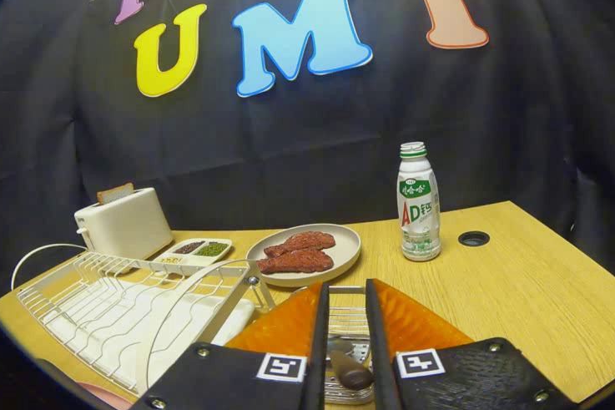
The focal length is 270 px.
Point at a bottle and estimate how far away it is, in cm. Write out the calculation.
Pixel: (419, 202)
Opposite edges: (396, 203), (438, 199)
Apparent span = √((438 - 396)² + (203 - 199)²) = 42 px
Actual span ≈ 6.0 cm
Depth = focal length · actual span / apparent span = 270 · 6.0 / 42 = 38.6 cm
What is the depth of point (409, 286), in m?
0.318
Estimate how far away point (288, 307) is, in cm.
11.1
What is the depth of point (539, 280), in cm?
25.0
